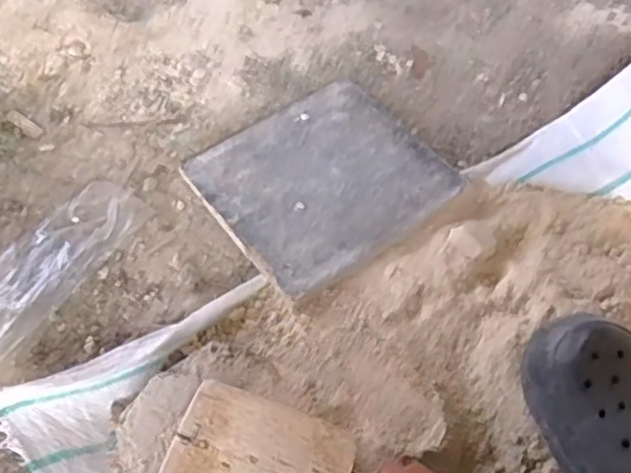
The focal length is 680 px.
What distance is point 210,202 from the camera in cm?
76.9

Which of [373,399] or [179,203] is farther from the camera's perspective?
[179,203]

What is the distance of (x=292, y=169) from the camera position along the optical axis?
78.8cm

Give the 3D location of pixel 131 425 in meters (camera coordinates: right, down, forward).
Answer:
(-0.164, 0.168, 0.602)

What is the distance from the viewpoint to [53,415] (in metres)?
0.645

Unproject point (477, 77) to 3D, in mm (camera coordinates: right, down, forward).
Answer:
(210, -207, 881)

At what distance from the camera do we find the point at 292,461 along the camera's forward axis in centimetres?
53.6

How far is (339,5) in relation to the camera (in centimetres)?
92.6

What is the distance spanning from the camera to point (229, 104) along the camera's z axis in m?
0.860

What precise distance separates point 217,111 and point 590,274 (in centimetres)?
47.8

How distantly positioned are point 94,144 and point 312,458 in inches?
19.68

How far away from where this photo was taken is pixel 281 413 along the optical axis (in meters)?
0.553

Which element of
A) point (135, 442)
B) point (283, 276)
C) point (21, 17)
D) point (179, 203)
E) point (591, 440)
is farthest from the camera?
point (21, 17)

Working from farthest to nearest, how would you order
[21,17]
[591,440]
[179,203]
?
[21,17]
[179,203]
[591,440]

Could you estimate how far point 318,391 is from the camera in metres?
0.624

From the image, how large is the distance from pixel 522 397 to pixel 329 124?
1.270 ft

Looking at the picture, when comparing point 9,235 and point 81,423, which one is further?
point 9,235

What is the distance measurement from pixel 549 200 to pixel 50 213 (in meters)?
0.570

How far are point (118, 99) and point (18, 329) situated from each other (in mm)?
318

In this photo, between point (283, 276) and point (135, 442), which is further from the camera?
point (283, 276)

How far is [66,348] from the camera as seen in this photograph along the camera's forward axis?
0.699 metres

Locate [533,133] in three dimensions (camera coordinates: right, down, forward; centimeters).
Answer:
(26.1, -12.4, 81.3)

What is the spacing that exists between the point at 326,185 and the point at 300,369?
0.733 feet
